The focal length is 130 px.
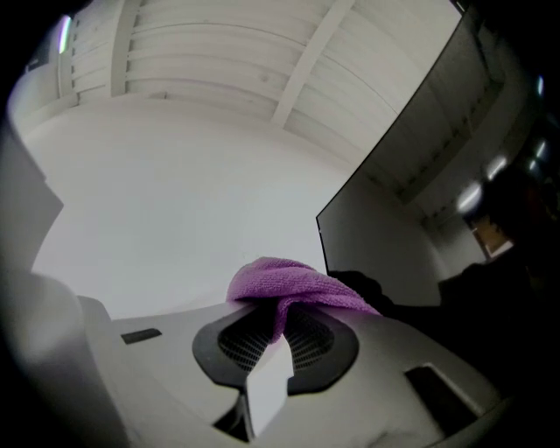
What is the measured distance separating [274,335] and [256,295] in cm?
4.5

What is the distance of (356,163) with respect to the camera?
121.9 cm

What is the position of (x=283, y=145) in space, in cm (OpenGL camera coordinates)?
(1.3, 41.7, -63.9)

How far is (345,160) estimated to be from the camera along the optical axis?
1211 millimetres

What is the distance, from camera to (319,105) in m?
0.87

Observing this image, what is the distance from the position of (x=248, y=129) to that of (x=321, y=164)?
45.5 centimetres

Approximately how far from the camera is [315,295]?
8.6 centimetres

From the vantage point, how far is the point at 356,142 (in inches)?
41.93

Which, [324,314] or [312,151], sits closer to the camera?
[324,314]

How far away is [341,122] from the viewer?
951 mm

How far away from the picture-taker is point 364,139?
103.5cm

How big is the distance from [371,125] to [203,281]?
159.4 centimetres

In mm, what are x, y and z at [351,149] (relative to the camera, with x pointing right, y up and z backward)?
(703, 749, -1121)

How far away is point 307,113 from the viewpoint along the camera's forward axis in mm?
927

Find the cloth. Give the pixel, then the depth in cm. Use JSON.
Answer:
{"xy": [292, 285], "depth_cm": 8.9}

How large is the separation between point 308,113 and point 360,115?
487 mm
